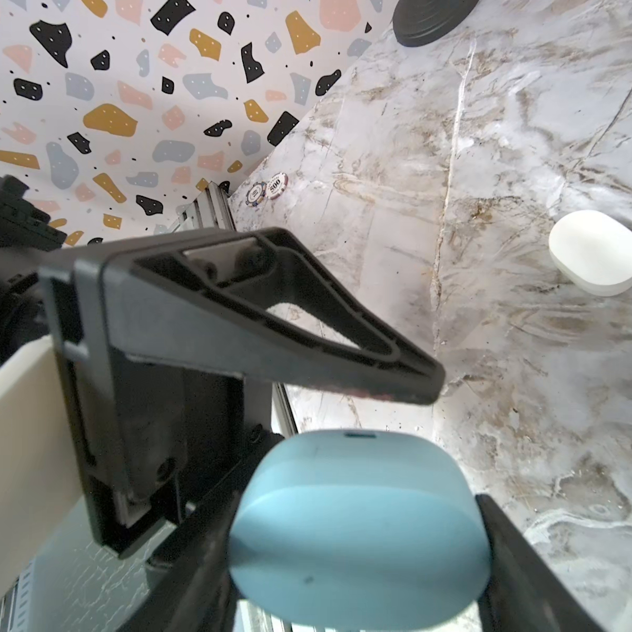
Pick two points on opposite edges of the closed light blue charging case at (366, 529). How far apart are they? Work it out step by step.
Real size ~ 5.4 cm
Opposite edges: (232, 524), (486, 534)
Apparent size = sqrt((486 - 232)**2 + (534 - 524)**2) = 254 px
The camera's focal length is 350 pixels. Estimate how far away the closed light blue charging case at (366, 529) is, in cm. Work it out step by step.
Distance from the camera = focal length * real size / apparent size = 350 * 5.4 / 254 = 7.4 cm
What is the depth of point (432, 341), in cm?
29.7
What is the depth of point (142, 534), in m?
0.123
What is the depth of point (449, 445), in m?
0.263
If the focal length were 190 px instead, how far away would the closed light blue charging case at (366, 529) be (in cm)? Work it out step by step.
Distance from the camera = focal length * real size / apparent size = 190 * 5.4 / 254 = 4.0 cm
